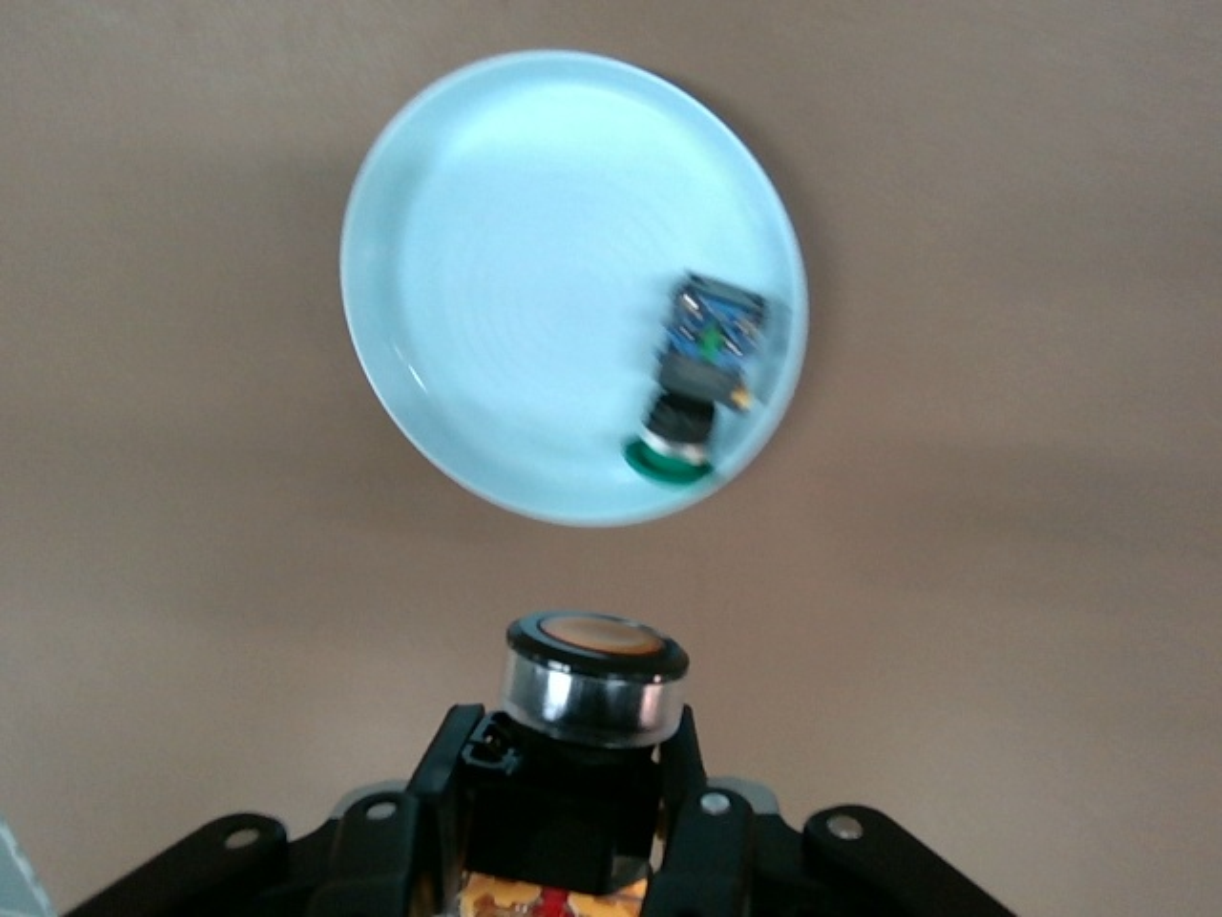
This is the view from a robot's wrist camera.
Taking depth into account, the blue-bodied switch seen at <703, 363> and the orange switch seen at <592, 684> are 17.0 cm apart.
The real width of the orange switch seen at <592, 684> is roughly 3.2 cm.
The range from the camera to the blue plate is 30.3 cm.
Of the orange switch seen at <592, 684> and the blue-bodied switch seen at <703, 363>, the one nearer the lens is the orange switch.
